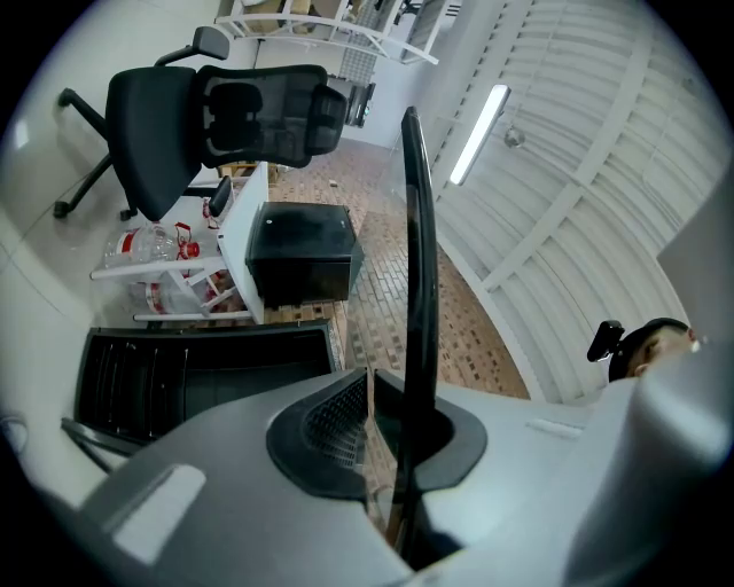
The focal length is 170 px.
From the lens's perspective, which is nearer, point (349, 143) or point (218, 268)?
point (218, 268)

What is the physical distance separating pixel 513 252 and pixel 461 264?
0.55 m

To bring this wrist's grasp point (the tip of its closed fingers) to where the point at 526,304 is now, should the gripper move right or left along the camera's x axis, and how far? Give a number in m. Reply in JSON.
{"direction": "right", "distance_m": 1.578}

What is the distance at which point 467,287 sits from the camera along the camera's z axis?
1.54 meters

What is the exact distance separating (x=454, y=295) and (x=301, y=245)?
1281 mm

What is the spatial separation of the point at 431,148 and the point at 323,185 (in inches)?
66.40

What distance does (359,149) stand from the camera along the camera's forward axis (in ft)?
10.35

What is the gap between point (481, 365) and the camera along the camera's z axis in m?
1.04

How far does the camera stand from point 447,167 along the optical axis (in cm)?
201.9

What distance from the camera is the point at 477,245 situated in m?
1.87

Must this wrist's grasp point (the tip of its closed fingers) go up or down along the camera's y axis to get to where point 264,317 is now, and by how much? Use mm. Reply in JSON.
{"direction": "down", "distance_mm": 96}

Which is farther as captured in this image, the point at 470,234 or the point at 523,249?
the point at 470,234

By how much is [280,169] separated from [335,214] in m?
1.81

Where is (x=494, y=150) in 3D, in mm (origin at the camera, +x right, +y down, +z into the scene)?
(1445, -1596, 1392)

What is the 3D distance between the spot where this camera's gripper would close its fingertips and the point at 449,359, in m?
1.11

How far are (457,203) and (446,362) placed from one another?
6.824ft

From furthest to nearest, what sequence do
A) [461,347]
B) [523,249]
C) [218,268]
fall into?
[523,249] → [461,347] → [218,268]

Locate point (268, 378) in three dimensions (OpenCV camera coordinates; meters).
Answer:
(-0.428, 0.384, 0.633)

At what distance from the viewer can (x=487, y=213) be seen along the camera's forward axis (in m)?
1.67

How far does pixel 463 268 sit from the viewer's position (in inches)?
67.37

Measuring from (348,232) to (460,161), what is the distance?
1.64 m

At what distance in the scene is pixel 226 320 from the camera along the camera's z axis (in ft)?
2.65

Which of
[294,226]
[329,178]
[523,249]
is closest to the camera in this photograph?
[294,226]

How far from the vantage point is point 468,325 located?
1238 millimetres

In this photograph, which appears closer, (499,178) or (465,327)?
(465,327)

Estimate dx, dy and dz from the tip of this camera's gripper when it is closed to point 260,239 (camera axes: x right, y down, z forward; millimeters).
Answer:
(-447, -259, 513)

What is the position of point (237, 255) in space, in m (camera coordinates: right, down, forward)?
(-0.443, -0.117, 0.499)
